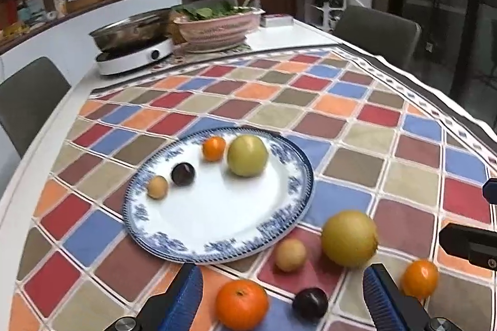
[request] Always grabbing the rightmost remaining item in view, which of the small orange at column 242, row 304 or the large green-yellow fruit at column 350, row 231 gets picked second?
a: the small orange
b: the large green-yellow fruit
[reply] a
[request] With a single light equally far from each, which of the steel pot at column 138, row 31 or the small orange at column 242, row 304 would shade a bigger patch of the surface behind it?
a: the small orange
b: the steel pot
[reply] b
[request] Suppose a gust pushed the large green-yellow fruit at column 350, row 231 leftward in the camera's view. Would that bring it nearer to the small orange at column 242, row 304 side to side?
a: yes
b: no
[reply] a
[request] If an object at the centre and the steel pot at column 138, row 31 were listed from right to left, would the steel pot at column 138, row 31 be listed before or after the centre object?
a: before
b: after
[reply] b
[request] If the photo is revealed on screen with an upward wipe, which of the small orange at column 242, row 304 or the large green-yellow fruit at column 350, row 231 shows up first?
a: the large green-yellow fruit
b: the small orange
[reply] b
[request] If this photo were mirrored side-to-side, on which side of centre would the steel pot at column 138, row 31 be: right or left?
a: right
b: left
[reply] a
